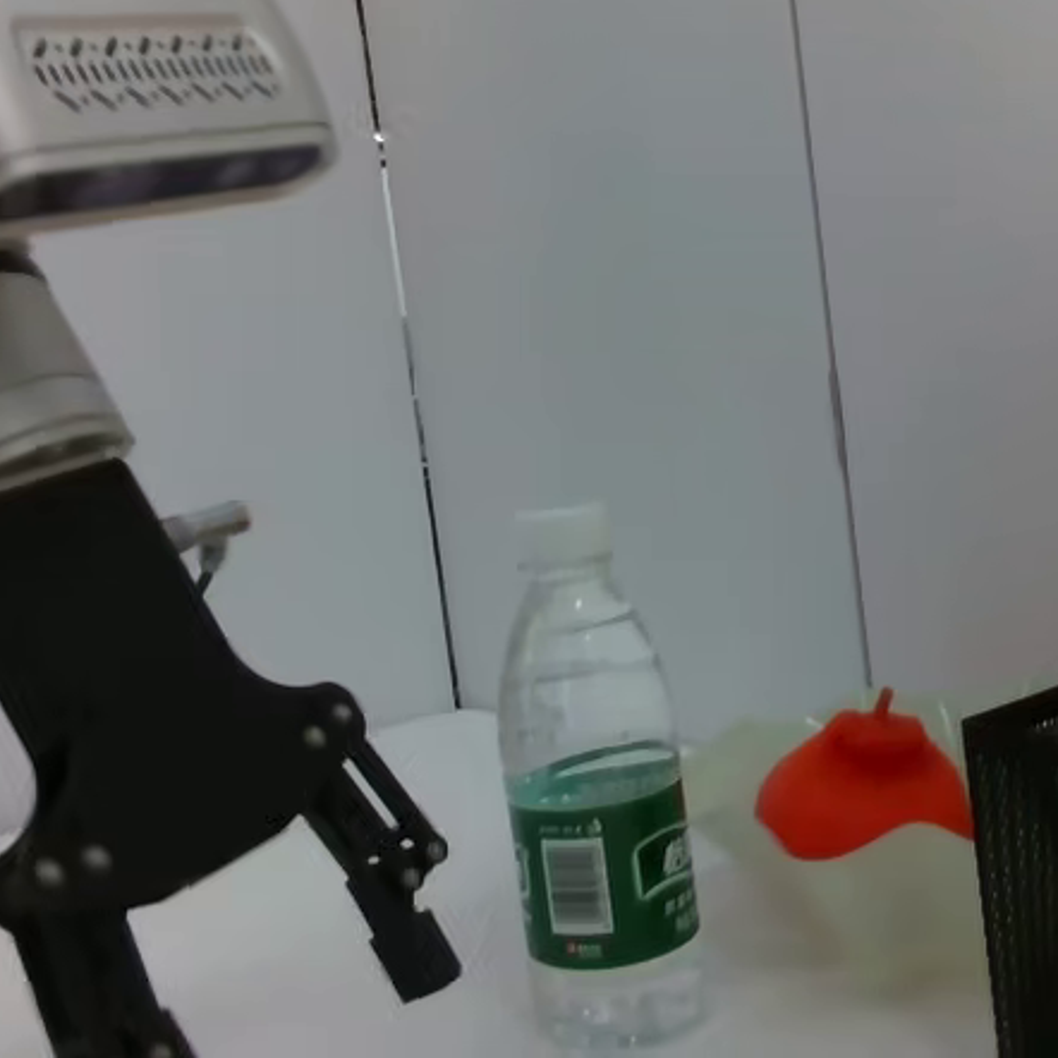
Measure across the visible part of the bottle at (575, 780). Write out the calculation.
Physical size ~ 5.8 cm
Opposite edges: (507, 790), (680, 767)
Apparent size = sqrt((680 - 507)**2 + (790 - 767)**2) = 175 px
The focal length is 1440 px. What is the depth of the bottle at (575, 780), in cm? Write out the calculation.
Depth = focal length * physical size / apparent size = 1440 * 5.8 / 175 = 47.7 cm
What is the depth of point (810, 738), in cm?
65.0
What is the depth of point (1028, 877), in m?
0.39
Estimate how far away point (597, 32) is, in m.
0.83
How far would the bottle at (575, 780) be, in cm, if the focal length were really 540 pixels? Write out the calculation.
Depth = focal length * physical size / apparent size = 540 * 5.8 / 175 = 17.9 cm
